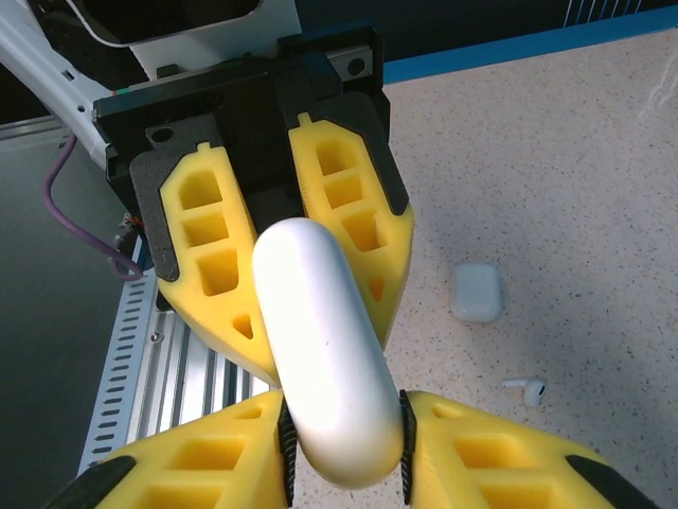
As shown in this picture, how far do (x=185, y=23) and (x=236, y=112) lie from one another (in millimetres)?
29

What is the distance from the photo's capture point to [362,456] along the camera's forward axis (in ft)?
0.245

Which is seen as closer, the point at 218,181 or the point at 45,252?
the point at 218,181

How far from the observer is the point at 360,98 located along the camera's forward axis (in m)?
0.119

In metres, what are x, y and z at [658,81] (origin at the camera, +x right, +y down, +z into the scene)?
(0.418, -0.233, 0.540)

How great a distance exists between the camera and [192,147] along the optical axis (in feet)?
0.372

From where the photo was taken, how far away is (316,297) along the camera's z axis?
0.084m

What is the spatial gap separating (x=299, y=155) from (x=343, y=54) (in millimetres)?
47

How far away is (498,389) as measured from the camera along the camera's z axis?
0.346m

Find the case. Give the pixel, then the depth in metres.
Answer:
[319,339], 0.081 metres

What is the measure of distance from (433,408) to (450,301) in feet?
1.092

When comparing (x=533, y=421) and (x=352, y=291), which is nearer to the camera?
(x=352, y=291)

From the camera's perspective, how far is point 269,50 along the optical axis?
0.137 m

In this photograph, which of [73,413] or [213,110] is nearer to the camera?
[213,110]

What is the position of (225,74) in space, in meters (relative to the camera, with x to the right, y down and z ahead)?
(-0.035, -0.056, 0.125)

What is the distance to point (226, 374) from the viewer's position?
39.4 cm

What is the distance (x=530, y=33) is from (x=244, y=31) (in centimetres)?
69.9

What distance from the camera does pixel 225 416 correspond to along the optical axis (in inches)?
3.02
